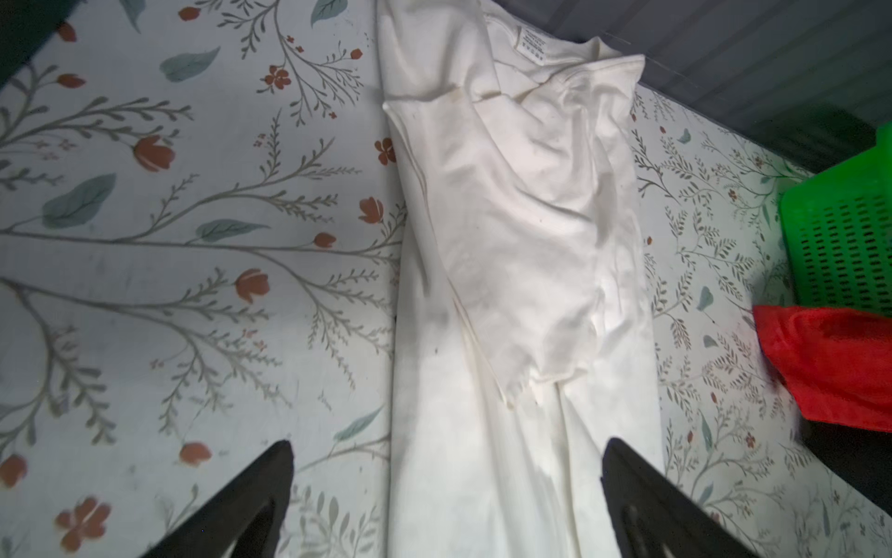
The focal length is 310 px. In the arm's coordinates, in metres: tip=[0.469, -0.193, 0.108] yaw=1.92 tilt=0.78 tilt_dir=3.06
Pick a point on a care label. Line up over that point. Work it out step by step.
Care label: at (531, 41)
Where the gripper would land: (380, 413)
Error right in the picture ≈ 0.115 m
Error up in the picture ≈ 0.275 m
Picture right, in the arm's axes = (cos(yaw), sin(yaw)) = (cos(1.92), sin(1.92)) = (-0.342, 0.940)
Picture up, in the arm's axes = (-sin(yaw), cos(yaw)) = (-0.940, -0.342)
Move = error right × picture right + error up × picture up = 0.115 × (-0.342, 0.940) + 0.275 × (-0.940, -0.342) = (-0.298, 0.014) m
Goal = tip + move = (0.469, -0.193) + (-0.298, 0.014) = (0.171, -0.179) m
Length of the move = √((-0.298)² + 0.014²) = 0.298 m
Lined up already (within 0.02 m)? 0.298 ≥ 0.02, so no
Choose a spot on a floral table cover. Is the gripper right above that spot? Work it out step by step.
Floral table cover: at (202, 210)
Where the gripper would land: (380, 413)
Error right in the picture ≈ -0.094 m
Error up in the picture ≈ 0.096 m
Picture right, in the arm's axes = (cos(yaw), sin(yaw)) = (cos(1.92), sin(1.92)) = (-0.342, 0.940)
Picture up, in the arm's axes = (-sin(yaw), cos(yaw)) = (-0.940, -0.342)
Move = error right × picture right + error up × picture up = -0.094 × (-0.342, 0.940) + 0.096 × (-0.940, -0.342) = (-0.058, -0.121) m
Goal = tip + move = (0.469, -0.193) + (-0.058, -0.121) = (0.411, -0.314) m
Length of the move = √((-0.058)² + (-0.121)²) = 0.134 m
Lined up (within 0.02 m)? 0.134 ≥ 0.02, so no
